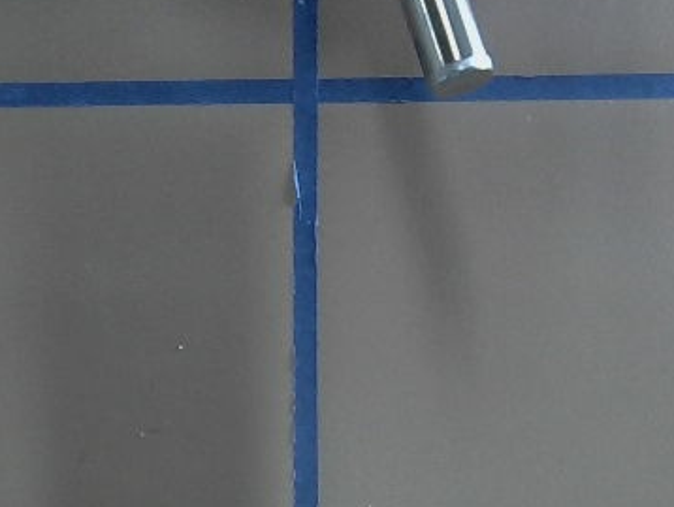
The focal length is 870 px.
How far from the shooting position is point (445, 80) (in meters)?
0.24

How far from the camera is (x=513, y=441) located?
13.82 inches

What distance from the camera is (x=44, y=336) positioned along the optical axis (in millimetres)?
363

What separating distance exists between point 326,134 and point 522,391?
13.1 centimetres

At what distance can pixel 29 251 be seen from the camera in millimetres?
364

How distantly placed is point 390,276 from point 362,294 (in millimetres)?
14

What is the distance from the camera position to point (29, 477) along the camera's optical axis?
1.192ft

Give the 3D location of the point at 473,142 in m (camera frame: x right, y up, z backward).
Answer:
(0.055, 0.045, -0.353)

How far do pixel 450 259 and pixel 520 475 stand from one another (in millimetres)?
93

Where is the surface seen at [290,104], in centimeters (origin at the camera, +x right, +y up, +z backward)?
(-1.9, 6.1, -35.8)

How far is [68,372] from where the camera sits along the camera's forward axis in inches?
14.28

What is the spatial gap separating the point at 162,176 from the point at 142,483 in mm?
127

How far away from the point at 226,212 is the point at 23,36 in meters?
0.11

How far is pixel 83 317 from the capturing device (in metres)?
0.36

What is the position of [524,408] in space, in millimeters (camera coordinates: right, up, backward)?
(76, -63, -351)

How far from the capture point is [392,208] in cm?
35.5

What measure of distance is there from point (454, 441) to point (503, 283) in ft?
0.22

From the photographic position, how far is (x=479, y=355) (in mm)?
352
